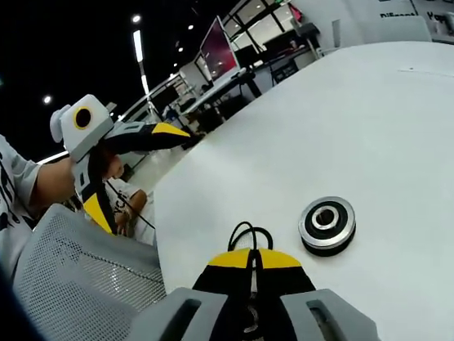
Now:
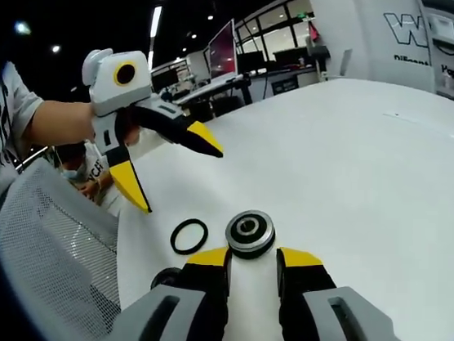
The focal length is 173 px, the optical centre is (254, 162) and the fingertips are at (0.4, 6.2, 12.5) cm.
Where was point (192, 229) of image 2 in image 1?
[246, 238]
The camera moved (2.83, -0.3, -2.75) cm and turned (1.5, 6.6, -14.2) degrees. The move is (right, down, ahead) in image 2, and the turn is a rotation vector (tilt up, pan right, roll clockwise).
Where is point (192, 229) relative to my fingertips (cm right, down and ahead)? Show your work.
In image 1: (246, 238)
Lens distortion: too large to triangulate
Depth ≈ 17.1 cm
Right of the camera ≈ -6.8 cm
Down from the camera ≈ 7.3 cm
Offset = (right, down, depth) - fingertips = (-6.8, 7.3, 17.1) - (0.4, 6.2, 12.5) = (-7.2, 1.1, 4.6) cm
If I closed now, would that point be between the fingertips? no
